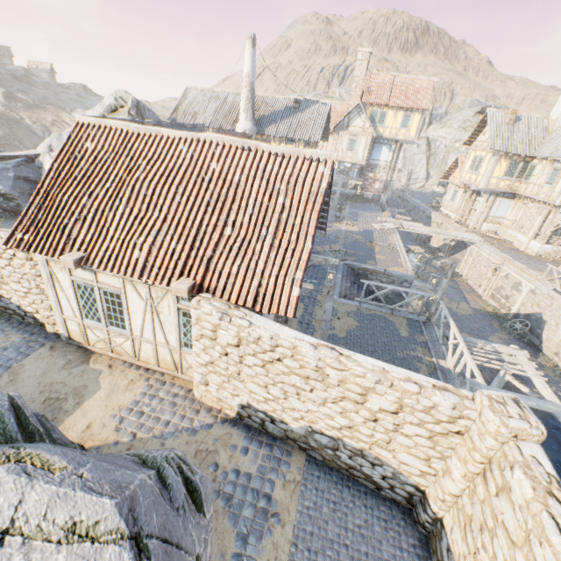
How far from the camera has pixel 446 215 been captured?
3234 cm

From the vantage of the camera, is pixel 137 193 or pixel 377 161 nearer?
pixel 137 193

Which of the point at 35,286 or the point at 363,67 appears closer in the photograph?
the point at 35,286

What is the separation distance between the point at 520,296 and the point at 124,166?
2348cm

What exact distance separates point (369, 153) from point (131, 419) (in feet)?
113

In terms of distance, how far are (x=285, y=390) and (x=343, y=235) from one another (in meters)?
16.7

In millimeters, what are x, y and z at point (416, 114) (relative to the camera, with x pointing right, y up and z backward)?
(14252, 17368, -29328)

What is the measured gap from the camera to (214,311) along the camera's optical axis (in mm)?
5816

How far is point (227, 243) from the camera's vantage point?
6.70 m

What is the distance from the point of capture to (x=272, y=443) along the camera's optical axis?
21.5ft

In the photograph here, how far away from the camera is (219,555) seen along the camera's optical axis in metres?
4.76

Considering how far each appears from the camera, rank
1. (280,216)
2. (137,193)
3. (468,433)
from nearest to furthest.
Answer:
(468,433) < (280,216) < (137,193)

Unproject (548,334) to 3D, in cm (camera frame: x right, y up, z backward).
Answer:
(1581, -318, -1656)

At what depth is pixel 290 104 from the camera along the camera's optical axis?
2420 centimetres

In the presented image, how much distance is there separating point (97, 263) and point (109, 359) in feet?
10.1

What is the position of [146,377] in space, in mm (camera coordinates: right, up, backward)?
(-3693, -2676, -7750)

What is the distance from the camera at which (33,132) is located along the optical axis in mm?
47219

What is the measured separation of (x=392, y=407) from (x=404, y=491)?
83.8 inches

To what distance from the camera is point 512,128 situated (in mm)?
23344

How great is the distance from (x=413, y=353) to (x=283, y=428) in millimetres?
5935

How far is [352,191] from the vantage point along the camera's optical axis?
3359 cm

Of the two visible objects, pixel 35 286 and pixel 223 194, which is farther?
pixel 35 286

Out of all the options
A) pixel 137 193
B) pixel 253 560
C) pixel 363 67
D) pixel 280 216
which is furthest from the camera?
pixel 363 67
